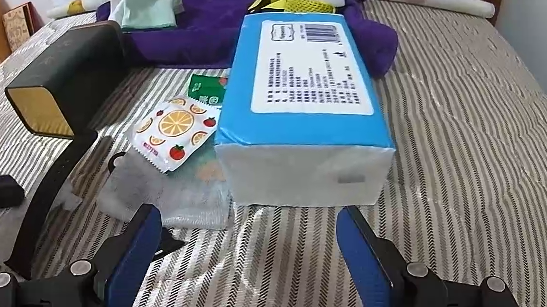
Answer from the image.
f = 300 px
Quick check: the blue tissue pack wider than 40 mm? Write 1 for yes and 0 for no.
1
